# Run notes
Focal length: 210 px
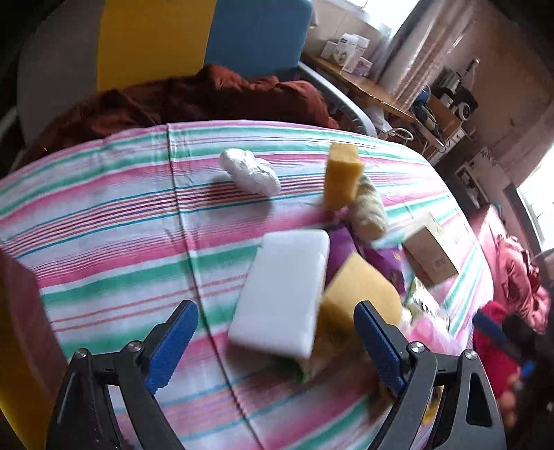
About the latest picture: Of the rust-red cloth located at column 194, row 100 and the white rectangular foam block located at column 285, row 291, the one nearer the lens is the white rectangular foam block.
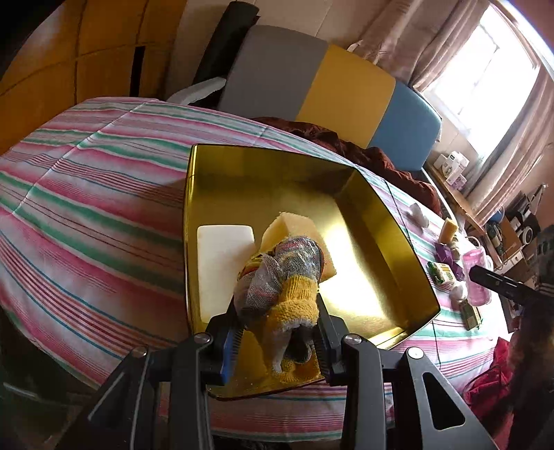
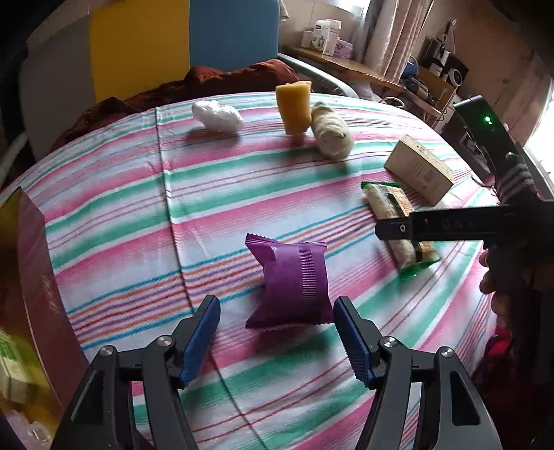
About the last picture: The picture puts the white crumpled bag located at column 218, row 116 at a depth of 0.21 m.
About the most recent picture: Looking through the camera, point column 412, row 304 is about 0.15 m away.
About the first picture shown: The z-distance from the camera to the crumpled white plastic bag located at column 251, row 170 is 0.19 m.
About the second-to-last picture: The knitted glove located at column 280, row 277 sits 0.10 m from the camera.
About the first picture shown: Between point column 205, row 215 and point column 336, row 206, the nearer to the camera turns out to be point column 205, row 215.
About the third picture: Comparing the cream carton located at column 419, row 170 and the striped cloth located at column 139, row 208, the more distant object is the cream carton.
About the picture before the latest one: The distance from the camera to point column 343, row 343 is 0.08 m.
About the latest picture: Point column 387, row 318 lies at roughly 0.14 m from the camera.
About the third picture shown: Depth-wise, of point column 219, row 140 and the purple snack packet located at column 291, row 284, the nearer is the purple snack packet located at column 291, row 284.
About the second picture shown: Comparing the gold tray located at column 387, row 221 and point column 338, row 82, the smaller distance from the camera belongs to the gold tray located at column 387, row 221.
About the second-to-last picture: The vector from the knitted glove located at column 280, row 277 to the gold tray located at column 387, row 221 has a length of 0.26 m.
